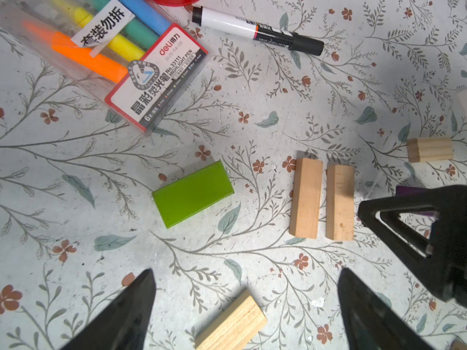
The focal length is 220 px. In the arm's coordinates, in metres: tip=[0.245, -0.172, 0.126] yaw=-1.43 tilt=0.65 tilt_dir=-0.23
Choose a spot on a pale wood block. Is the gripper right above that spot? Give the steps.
Pale wood block: pixel (238, 324)
Spot straight below the gripper: (211, 233)
Offset right in the picture ≈ 0.022 m
Offset up in the picture ≈ -0.072 m
Picture right, in the arm's axes = (cos(yaw), sin(yaw)) = (cos(-1.43), sin(-1.43)) = (0.140, -0.990)
Picture up, in the arm's axes = (-sin(yaw), cos(yaw)) = (0.990, 0.140)
Move = offset right · picture right + offset up · picture up = 0.022 · (0.140, -0.990) + (-0.072) · (0.990, 0.140) = (-0.068, -0.032) m
Goal = tip + move = (0.245, -0.172) + (-0.068, -0.032) = (0.177, -0.204) m
Distance to move = √((-0.068)² + (-0.032)²) = 0.075 m
Lined up (within 0.02 m)? 0.075 ≥ 0.02, so no
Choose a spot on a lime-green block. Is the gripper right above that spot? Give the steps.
Lime-green block: pixel (189, 195)
Spot straight below the gripper: (211, 233)
Offset right in the picture ≈ -0.022 m
Offset up in the picture ≈ 0.034 m
Picture right, in the arm's axes = (cos(yaw), sin(yaw)) = (cos(-1.43), sin(-1.43)) = (0.140, -0.990)
Picture up, in the arm's axes = (-sin(yaw), cos(yaw)) = (0.990, 0.140)
Move = offset right · picture right + offset up · picture up = -0.022 · (0.140, -0.990) + 0.034 · (0.990, 0.140) = (0.031, 0.027) m
Goal = tip + move = (0.245, -0.172) + (0.031, 0.027) = (0.276, -0.145) m
Distance to move = √(0.031² + 0.027²) = 0.041 m
Lined up (within 0.02 m)? 0.041 ≥ 0.02, so no
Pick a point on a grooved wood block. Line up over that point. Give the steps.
Grooved wood block: pixel (340, 174)
Spot straight below the gripper: (211, 233)
Offset right in the picture ≈ 0.133 m
Offset up in the picture ≈ 0.053 m
Picture right, in the arm's axes = (cos(yaw), sin(yaw)) = (cos(-1.43), sin(-1.43)) = (0.140, -0.990)
Picture up, in the arm's axes = (-sin(yaw), cos(yaw)) = (0.990, 0.140)
Move = offset right · picture right + offset up · picture up = 0.133 · (0.140, -0.990) + 0.053 · (0.990, 0.140) = (0.071, -0.124) m
Goal = tip + move = (0.245, -0.172) + (0.071, -0.124) = (0.316, -0.296) m
Distance to move = √(0.071² + (-0.124)²) = 0.143 m
Lined up before moving (within 0.02 m)? 0.143 ≥ 0.02, so no
